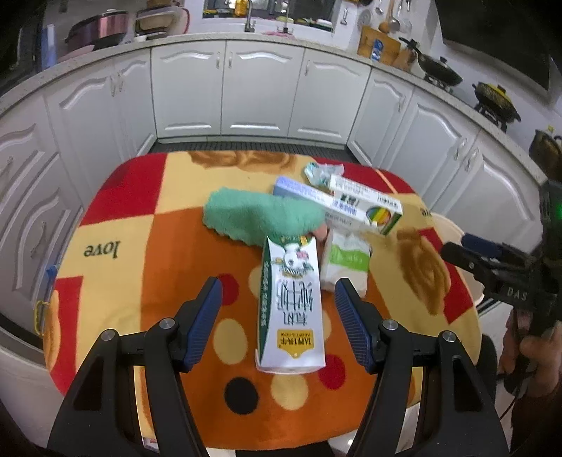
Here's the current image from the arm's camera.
Determine the physical width of the green cloth located at (x=246, y=216). (Unit: centimetres) Digits only. Answer: 5.5
Work out how far the green cloth located at (x=246, y=216) is from the camera's viewpoint. (Unit: centimetres) Digits only. Answer: 21.7
Okay, and how long is the green cloth located at (x=246, y=216)? (Unit: centimetres) Digits only. Answer: 12.6
